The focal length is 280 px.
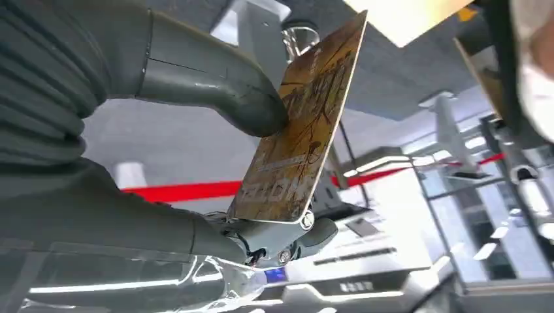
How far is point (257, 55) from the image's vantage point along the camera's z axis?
3.890 feet

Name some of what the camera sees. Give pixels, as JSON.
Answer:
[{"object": "card", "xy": [301, 124]}]

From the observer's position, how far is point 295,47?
1.61 metres
